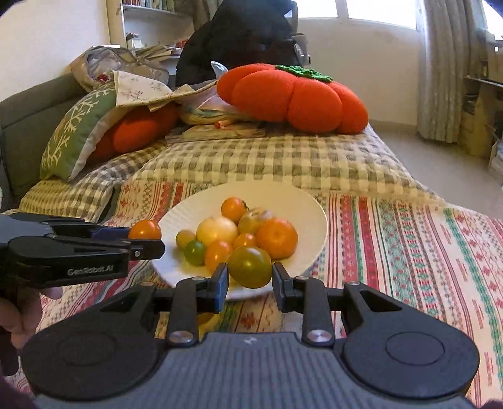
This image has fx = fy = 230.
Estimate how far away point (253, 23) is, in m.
1.018
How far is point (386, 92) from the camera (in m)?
1.859
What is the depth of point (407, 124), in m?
1.930
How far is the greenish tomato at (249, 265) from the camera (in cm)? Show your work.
Actual size ≈ 2.5 cm
Edges: (249, 247), (249, 288)
Size in pixels = 288 - 247 = 41 px
Depth = focal length × actual size / size in pixels = 230 × 2.5 / 41 = 14.0 cm
